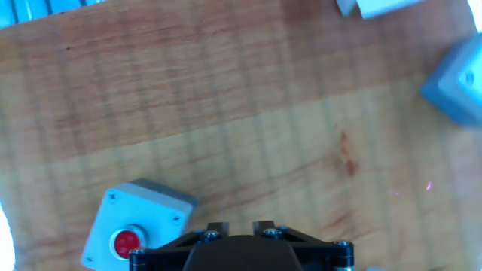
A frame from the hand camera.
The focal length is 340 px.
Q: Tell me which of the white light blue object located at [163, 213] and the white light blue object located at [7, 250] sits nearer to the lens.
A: the white light blue object located at [163, 213]
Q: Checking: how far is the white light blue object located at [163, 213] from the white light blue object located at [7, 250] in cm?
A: roughly 22.3 centimeters
